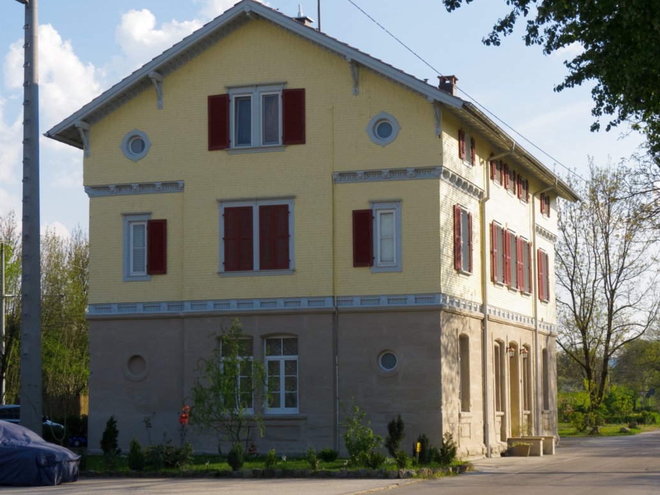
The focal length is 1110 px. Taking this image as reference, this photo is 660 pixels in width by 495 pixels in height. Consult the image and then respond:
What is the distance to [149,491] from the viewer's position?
842 inches

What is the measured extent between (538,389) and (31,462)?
72.6ft

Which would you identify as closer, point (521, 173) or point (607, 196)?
point (521, 173)

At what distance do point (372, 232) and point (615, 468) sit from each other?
868 centimetres

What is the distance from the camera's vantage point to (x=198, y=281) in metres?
30.7

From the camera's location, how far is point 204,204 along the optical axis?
30868 mm

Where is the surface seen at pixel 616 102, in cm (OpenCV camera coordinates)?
(476, -241, 1839)

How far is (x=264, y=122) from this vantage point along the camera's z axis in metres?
30.9

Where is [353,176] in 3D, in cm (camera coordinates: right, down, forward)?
(62, -190, 2987)

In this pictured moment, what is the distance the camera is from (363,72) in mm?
30118

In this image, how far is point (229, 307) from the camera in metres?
30.3

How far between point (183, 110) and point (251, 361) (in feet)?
25.8

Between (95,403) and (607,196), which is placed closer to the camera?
(95,403)

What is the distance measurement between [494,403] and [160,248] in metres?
11.6

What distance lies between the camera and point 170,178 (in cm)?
3132

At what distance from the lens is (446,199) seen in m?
29.9

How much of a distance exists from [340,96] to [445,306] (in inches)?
251

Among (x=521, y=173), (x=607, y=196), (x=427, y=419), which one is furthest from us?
(x=607, y=196)

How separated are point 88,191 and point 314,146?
6.90 metres

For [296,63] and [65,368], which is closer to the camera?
[296,63]

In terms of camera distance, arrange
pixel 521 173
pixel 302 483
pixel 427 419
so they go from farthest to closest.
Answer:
pixel 521 173
pixel 427 419
pixel 302 483

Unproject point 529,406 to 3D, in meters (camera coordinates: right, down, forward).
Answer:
(7.09, 5.64, 39.30)

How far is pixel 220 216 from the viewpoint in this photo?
30.7m
